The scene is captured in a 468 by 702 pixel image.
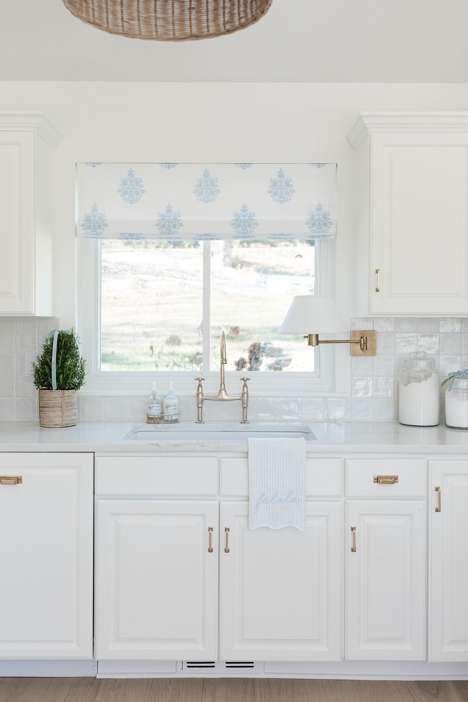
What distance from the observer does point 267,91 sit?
2.68m

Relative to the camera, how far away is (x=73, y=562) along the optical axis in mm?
2098

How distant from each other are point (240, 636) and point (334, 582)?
1.34ft

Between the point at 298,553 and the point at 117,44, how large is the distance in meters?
2.16

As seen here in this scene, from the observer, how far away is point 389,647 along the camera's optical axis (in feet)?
6.92

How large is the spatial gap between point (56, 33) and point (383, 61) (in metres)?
1.38

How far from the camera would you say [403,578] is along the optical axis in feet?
6.88

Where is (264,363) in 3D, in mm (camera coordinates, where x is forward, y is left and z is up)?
(2826, -152, -62)

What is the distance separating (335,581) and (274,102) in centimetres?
214

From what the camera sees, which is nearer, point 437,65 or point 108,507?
point 108,507

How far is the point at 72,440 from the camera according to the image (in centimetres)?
216

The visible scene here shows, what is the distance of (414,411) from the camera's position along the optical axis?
2529 mm

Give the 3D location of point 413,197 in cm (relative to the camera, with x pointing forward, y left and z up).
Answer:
(239, -77, 65)

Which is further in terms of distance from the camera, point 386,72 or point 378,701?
point 386,72

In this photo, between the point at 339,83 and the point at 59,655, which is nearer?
the point at 59,655

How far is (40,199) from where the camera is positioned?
2.46 metres

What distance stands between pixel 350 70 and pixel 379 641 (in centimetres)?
241

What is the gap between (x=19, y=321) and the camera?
2705mm

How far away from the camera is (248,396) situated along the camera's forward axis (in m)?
2.65

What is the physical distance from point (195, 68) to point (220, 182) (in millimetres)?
503

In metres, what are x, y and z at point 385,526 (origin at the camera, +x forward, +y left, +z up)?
(2.10, -0.57, -0.66)
